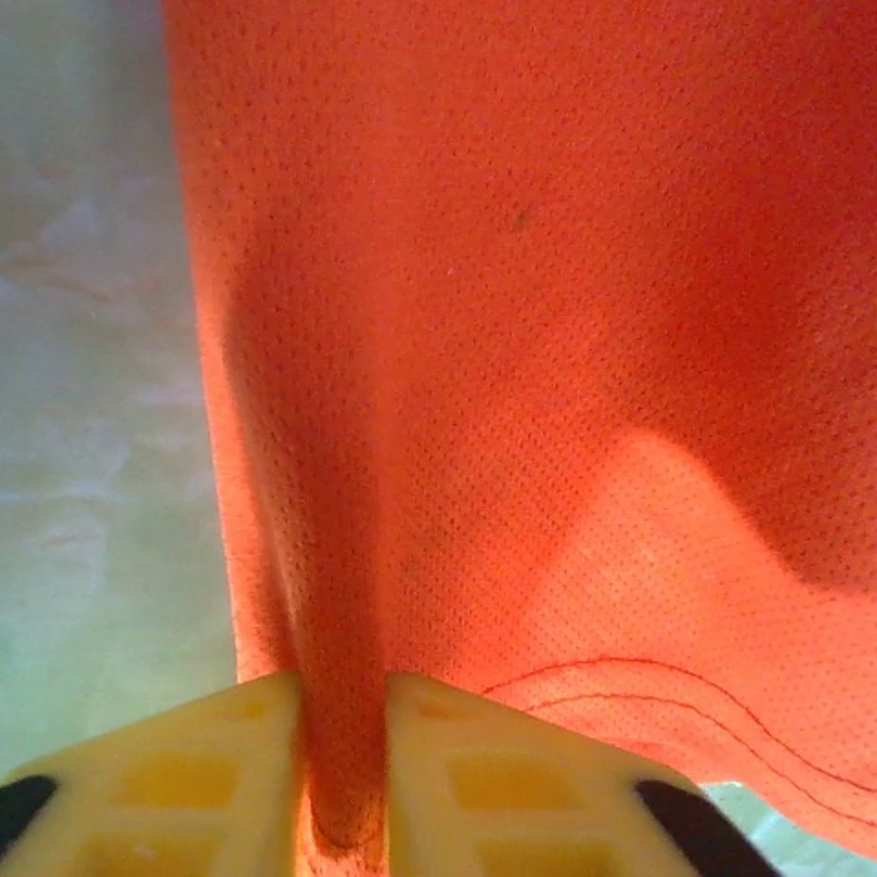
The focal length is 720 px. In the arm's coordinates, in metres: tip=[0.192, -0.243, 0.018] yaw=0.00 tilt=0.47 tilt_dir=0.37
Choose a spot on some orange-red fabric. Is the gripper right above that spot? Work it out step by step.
Orange-red fabric: pixel (570, 274)
Going straight down, the gripper lands at: (340, 662)
Error right in the picture ≈ 0.031 m
Error up in the picture ≈ 0.049 m
Picture right, in the arm's axes = (cos(yaw), sin(yaw)) = (cos(0.00), sin(0.00)) = (1.000, 0.000)
Picture up, in the arm's axes = (-sin(yaw), cos(yaw)) = (0.000, 1.000)
Move = error right × picture right + error up × picture up = 0.031 × (1.000, 0.000) + 0.049 × (0.000, 1.000) = (0.031, 0.049) m
Goal = tip + move = (0.192, -0.243) + (0.031, 0.049) = (0.223, -0.194) m
Length of the move = √(0.031² + 0.049²) = 0.058 m
Lined up (within 0.02 m)? 0.058 ≥ 0.02, so no
